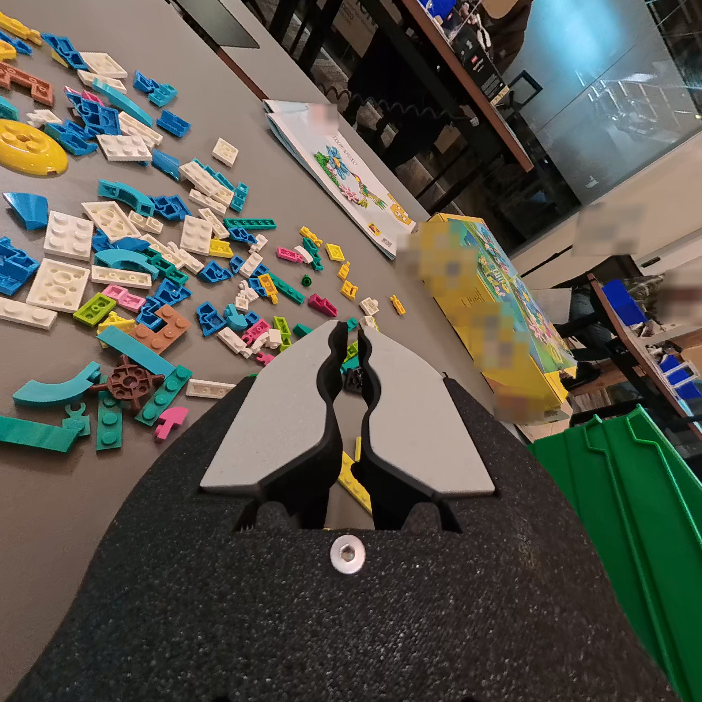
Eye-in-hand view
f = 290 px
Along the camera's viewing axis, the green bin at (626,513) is 17.6 cm out.
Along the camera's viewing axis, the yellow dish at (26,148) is 14.7 cm out.
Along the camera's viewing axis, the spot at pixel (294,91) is 38.8 cm out.
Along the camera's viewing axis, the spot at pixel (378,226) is 35.9 cm out.
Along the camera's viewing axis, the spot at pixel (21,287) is 12.8 cm out.
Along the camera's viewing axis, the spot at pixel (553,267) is 358.7 cm out.
